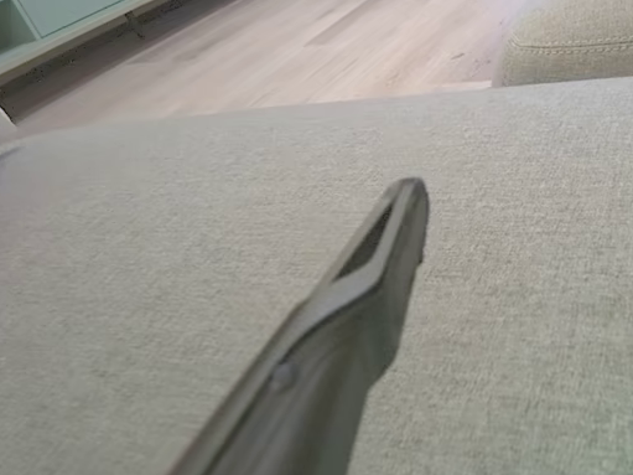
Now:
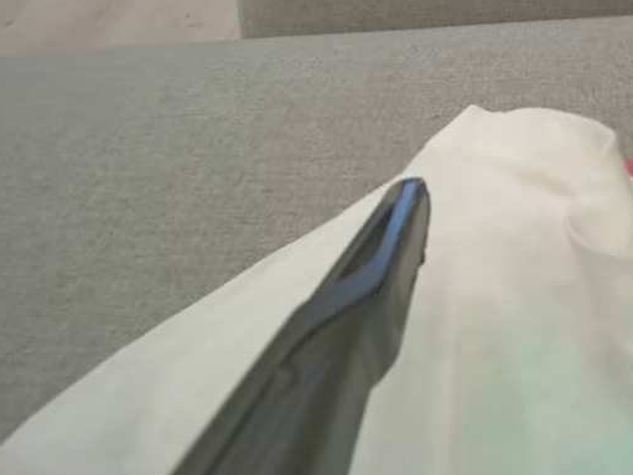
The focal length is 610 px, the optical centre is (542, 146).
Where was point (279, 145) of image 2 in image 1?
[583, 109]
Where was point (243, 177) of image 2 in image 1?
[564, 122]
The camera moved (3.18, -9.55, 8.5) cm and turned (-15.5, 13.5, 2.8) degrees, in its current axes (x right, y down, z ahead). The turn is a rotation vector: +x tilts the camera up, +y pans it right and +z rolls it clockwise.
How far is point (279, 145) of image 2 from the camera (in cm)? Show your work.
Match in image 1: (583, 109)
Lens distortion: small
Corrected for the turn = (583, 109) rotated by (15.5, -13.5, -2.8) degrees = (429, -65)
Parallax in y = -65 - 145 = -210 px
Pixels from centre = -65 - 146 = -211 px
Depth = (focal length × move down - pixels from centre × move ahead) / parallax = (610 × (-9.55) - (-211) × 8.5) / (-210) = (-5825.5 - (-1793.5)) / (-210) = -4032 / (-210) = 19.2 cm
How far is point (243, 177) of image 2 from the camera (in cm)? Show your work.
Match in image 1: (564, 122)
Lens distortion: small
Corrected for the turn = (564, 122) rotated by (15.5, -13.5, -2.8) degrees = (410, -50)
Parallax in y = -50 - 177 = -227 px
Pixels from centre = -50 - 146 = -196 px
Depth = (focal length × move down - pixels from centre × move ahead) / parallax = (610 × (-9.55) - (-196) × 8.5) / (-227) = (-5825.5 - (-1666)) / (-227) = -4159.5 / (-227) = 18.3 cm
